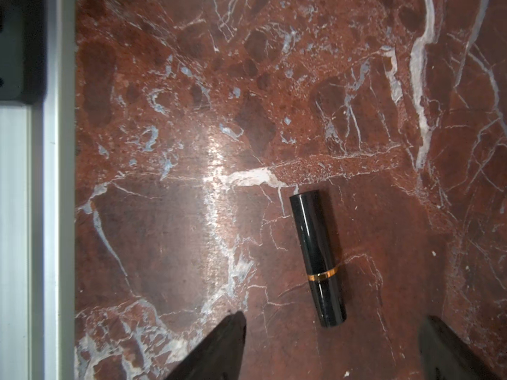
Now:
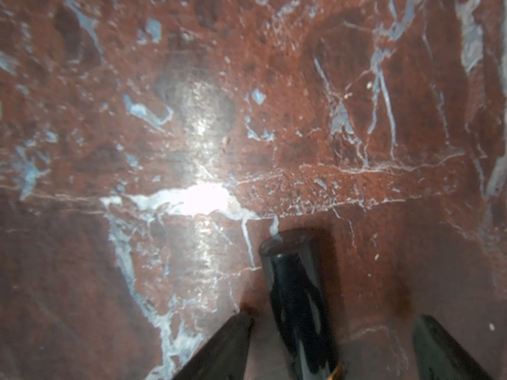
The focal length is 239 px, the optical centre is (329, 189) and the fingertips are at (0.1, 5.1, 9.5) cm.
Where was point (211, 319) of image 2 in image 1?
[258, 250]
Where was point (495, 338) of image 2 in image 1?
[438, 261]
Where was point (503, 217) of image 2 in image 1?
[428, 181]
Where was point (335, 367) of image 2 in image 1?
[334, 266]
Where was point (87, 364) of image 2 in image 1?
[182, 283]
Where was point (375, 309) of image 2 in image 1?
[358, 241]
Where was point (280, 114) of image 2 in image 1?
[299, 129]
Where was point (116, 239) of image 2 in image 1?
[208, 201]
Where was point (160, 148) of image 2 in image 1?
[236, 149]
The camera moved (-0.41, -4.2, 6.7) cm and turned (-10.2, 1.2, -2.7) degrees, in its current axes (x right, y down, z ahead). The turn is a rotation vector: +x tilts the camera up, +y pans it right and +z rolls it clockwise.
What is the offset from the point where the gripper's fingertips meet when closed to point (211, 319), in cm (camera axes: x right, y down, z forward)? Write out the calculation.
In image 1: (258, 250)
Lens distortion: small
Without the rotation = (258, 250) rotated by (10.2, -1.2, 2.7) degrees = (253, 203)
Parallax in y = 203 − 319 = -116 px
Pixels from centre = 203 − 189 = 14 px
Depth = (focal length × move down − pixels from centre × move ahead) / parallax = (239 × (-4.2) − 14 × 6.7) / (-116) = (-1003.8 − 93.8) / (-116) = -1097.6 / (-116) = 9.5 cm
Right of the camera ≈ -4.8 cm
Down from the camera ≈ 4.9 cm
From the fingertips = (right, down, depth) − fingertips = (-4.8, 4.9, 9.5) − (0.1, 5.1, 9.5) = (-4.9, -0.2, 0.0) cm
Would the fingertips close on that exact spot? maybe
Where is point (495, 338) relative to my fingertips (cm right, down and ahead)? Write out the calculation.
In image 1: (438, 261)
Lens distortion: small
Without the rotation = (438, 261) rotated by (10.2, -1.2, 2.7) degrees = (426, 221)
Parallax in y = 221 − 338 = -117 px
Pixels from centre = 221 − 189 = 32 px
Depth = (focal length × move down − pixels from centre × move ahead) / parallax = (239 × (-4.2) − 32 × 6.7) / (-117) = (-1003.8 − 214.4) / (-117) = -1218.2 / (-117) = 10.4 cm
Right of the camera ≈ 7.3 cm
Down from the camera ≈ 6.1 cm
From the fingertips = (right, down, depth) − fingertips = (7.3, 6.1, 10.4) − (0.1, 5.1, 9.5) = (7.2, 1.0, 0.9) cm
Would the fingertips close on that exact spot? no
